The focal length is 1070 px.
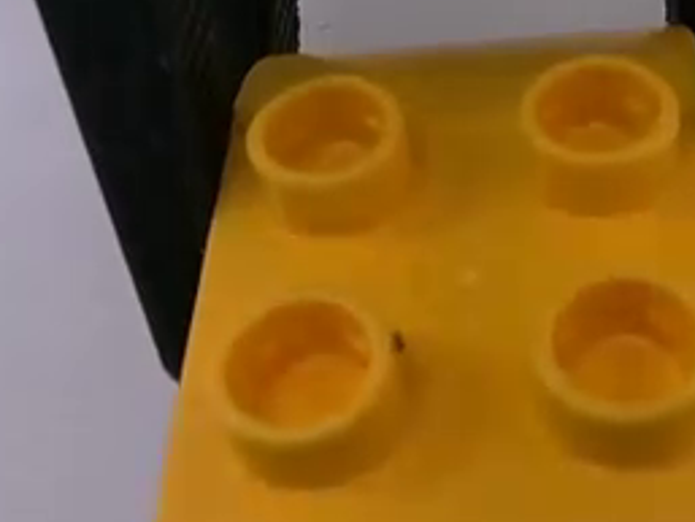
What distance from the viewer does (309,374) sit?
0.06 metres

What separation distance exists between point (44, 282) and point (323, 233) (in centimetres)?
8.6

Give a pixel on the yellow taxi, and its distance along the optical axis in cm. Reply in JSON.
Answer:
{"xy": [471, 380], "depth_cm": 6.0}

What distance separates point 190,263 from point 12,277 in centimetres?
8.0

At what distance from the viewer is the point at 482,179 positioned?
0.229 ft

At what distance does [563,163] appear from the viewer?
66 mm

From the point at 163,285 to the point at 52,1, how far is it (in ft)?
0.07

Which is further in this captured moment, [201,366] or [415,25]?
[415,25]

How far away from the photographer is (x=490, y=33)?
16.0 cm

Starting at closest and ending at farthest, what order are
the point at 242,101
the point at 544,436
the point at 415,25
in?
the point at 544,436 < the point at 242,101 < the point at 415,25

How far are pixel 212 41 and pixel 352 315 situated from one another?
26mm

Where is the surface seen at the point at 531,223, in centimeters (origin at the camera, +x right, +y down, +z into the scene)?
(1.2, -0.2, 6.7)

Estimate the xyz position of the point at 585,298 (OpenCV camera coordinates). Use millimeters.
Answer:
(13, 2, 59)

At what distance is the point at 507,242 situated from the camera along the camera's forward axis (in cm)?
6.6

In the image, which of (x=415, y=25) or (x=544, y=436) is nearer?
(x=544, y=436)

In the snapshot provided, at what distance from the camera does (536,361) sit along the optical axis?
2.23 inches

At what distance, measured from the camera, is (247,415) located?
0.06 meters

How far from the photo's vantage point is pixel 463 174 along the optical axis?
70mm
